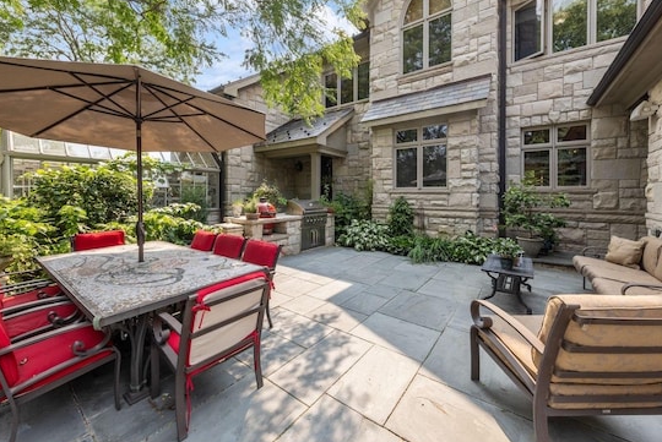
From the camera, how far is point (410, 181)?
774 cm

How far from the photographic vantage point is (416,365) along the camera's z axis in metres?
2.67

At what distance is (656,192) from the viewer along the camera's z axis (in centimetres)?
465

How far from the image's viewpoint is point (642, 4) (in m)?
5.35

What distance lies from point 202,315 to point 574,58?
27.8 ft

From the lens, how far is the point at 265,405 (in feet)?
7.13

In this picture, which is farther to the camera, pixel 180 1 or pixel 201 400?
pixel 180 1

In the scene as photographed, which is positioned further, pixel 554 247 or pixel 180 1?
pixel 554 247

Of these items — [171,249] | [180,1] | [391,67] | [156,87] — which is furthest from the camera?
[391,67]

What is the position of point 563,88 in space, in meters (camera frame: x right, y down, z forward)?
(5.14, -2.96, 6.17)

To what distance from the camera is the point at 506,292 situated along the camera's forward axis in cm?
402

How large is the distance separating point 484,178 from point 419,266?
2.95m

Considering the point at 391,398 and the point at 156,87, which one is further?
the point at 156,87

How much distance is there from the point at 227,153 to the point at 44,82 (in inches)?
268

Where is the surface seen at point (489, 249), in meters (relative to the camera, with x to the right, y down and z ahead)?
(3.42, 0.58, 6.21)

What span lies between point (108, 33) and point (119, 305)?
20.3 feet

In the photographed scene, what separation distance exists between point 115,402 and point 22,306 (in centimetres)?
109

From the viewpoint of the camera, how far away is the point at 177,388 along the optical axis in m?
1.84

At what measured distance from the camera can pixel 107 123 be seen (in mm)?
3335

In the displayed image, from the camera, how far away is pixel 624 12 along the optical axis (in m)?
5.59

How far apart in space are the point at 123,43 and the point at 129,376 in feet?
19.3

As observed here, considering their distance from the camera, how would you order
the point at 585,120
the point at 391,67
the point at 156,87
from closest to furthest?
the point at 156,87, the point at 585,120, the point at 391,67

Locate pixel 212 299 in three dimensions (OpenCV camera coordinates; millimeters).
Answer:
(-734, 477, 1786)
